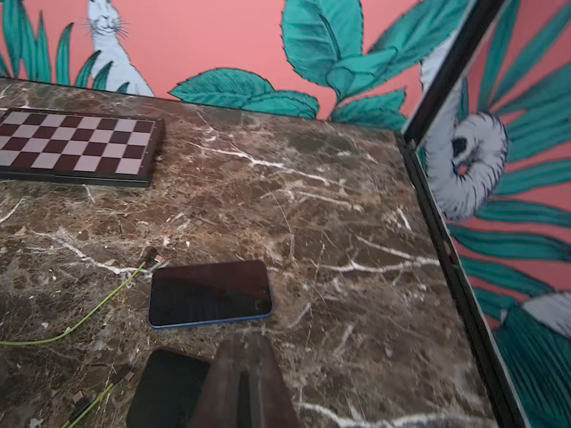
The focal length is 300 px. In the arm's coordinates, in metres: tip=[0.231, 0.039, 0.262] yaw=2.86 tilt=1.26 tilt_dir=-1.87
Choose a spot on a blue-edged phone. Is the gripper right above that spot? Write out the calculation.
Blue-edged phone: pixel (205, 293)
Spot straight below the gripper: (243, 351)
Gap right in the picture ≈ -0.033 m
Gap up in the picture ≈ 0.138 m
Picture right, in the arm's axes = (cos(yaw), sin(yaw)) = (cos(2.86), sin(2.86)) = (-0.961, 0.278)
Picture up, in the arm's axes = (-sin(yaw), cos(yaw)) = (-0.278, -0.961)
Move = gap right × picture right + gap up × picture up = -0.033 × (-0.961, 0.278) + 0.138 × (-0.278, -0.961) = (-0.007, -0.142) m
Goal = tip + move = (0.231, 0.039) + (-0.007, -0.142) = (0.224, -0.103) m
Length of the move = √((-0.007)² + (-0.142)²) = 0.142 m
Lined up (within 0.02 m)? 0.142 ≥ 0.02, so no
